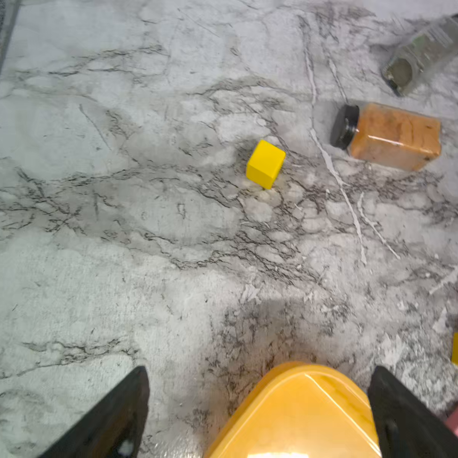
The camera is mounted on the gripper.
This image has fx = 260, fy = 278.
1. How much should the hand move up or down, in its own frame, to line up with the black lid near (347,118)?
A: down by 2.7 inches
B: up by 2.7 inches
B
2. How much should the hand move up or down, in its own frame, to line up with the yellow tray near (304,415)?
A: down by 6.1 inches
B: up by 6.1 inches
A
3. Along the direction of approach, how far does the yellow tray near (304,415) lie ahead of the tips?
A: 3.0 inches
B: 1.8 inches
A
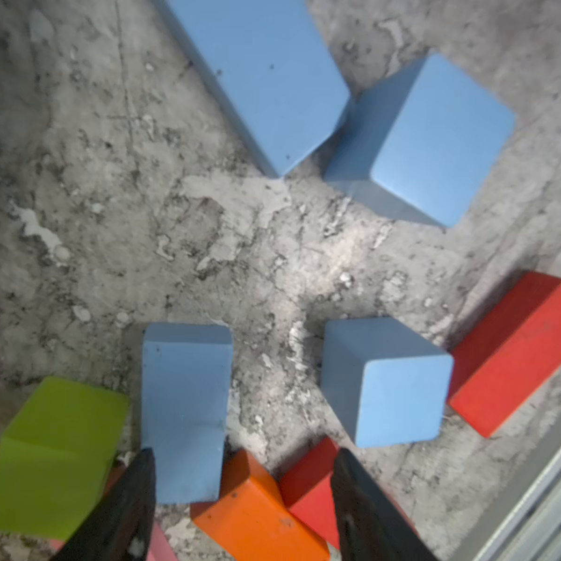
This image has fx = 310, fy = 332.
4. How much should the hand move up or down, in its own frame, to line up with the blue block near (386,370)?
A: down by 1.0 inches
B: up by 1.0 inches
B
5. How much should the hand move up or down, in its own frame, to line up with the red block near (539,324)?
A: down by 1.0 inches
B: up by 1.0 inches
B
6. Along the direction of approach, how far does the blue block near (386,370) lie ahead of the tips?
0.3 inches
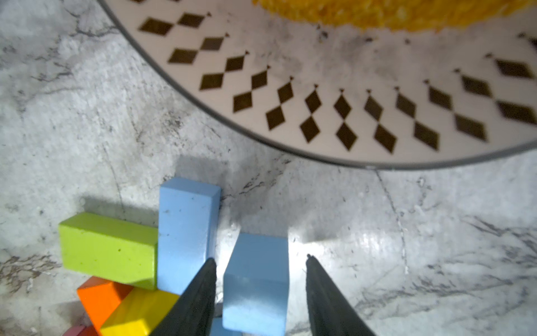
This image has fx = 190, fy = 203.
7. How much should the hand move up or down, in its own frame, to line up with the orange brick near (101,294)?
A: down by 1.3 inches
B: up by 1.3 inches
A
8. Along the direction of approach, how far does the green brick near (109,247) lie ahead of the tips?
0.5 inches
